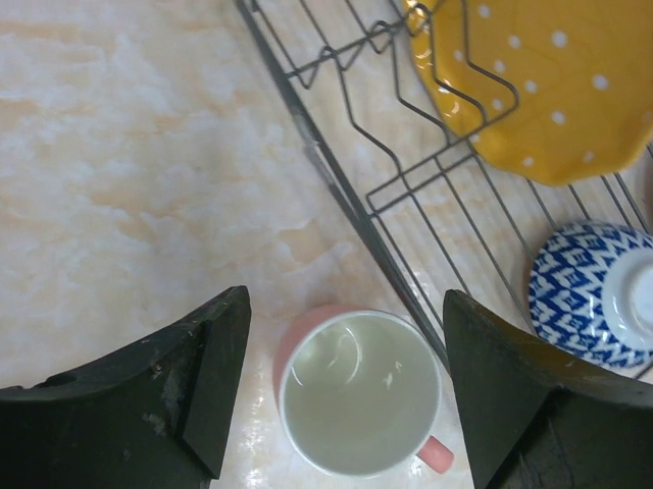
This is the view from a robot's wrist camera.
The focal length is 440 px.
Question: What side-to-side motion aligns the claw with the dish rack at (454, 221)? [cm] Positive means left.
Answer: -8.6

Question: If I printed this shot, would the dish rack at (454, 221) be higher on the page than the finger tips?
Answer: Yep.

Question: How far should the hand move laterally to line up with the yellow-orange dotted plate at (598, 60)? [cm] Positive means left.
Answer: -13.3

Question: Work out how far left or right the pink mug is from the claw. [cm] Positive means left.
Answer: -0.9

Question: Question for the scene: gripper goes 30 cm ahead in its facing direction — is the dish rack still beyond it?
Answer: Nope.

